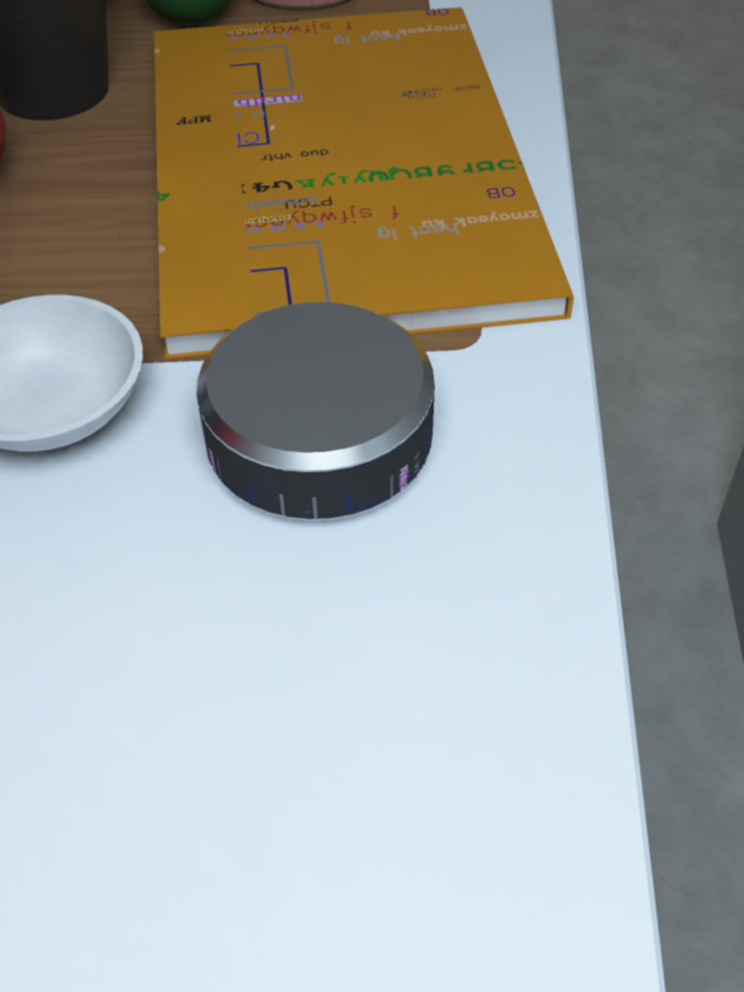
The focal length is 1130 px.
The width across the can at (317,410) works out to 8.1 cm.
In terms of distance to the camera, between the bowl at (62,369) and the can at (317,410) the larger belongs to the bowl.
